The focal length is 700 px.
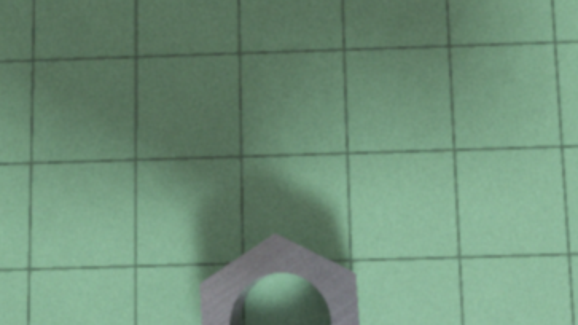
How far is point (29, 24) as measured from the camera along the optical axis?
0.171 metres

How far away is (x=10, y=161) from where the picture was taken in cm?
16.7

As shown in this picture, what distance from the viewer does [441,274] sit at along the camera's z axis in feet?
0.511

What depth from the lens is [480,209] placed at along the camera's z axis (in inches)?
6.20

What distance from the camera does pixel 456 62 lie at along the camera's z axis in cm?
16.3

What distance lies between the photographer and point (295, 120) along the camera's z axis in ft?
0.536

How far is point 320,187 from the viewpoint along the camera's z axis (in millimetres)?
161

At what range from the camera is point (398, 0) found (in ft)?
0.544
